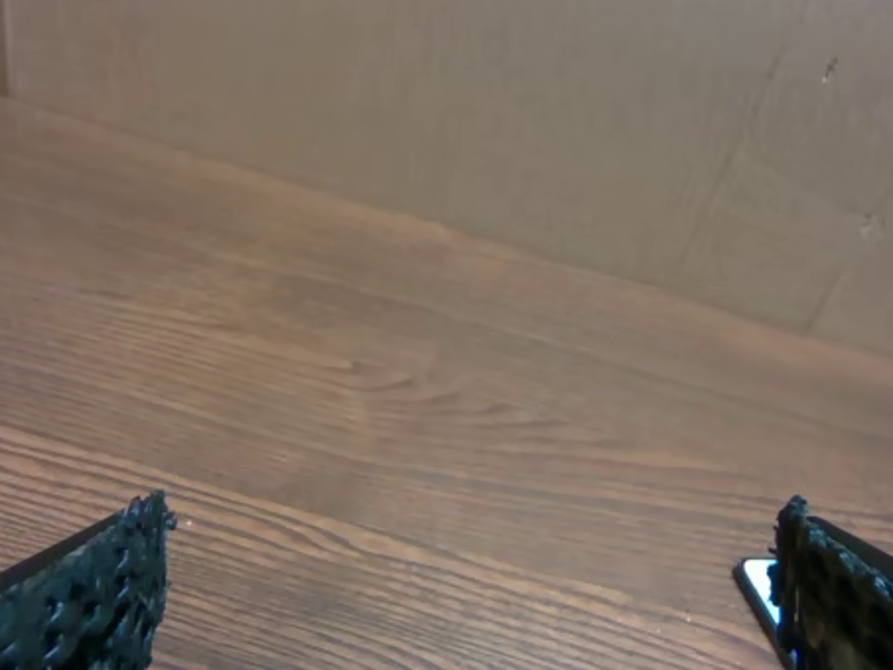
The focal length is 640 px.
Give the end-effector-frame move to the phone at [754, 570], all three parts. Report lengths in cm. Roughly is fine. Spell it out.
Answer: Right: fifteen centimetres / down: nineteen centimetres / forward: seventeen centimetres.
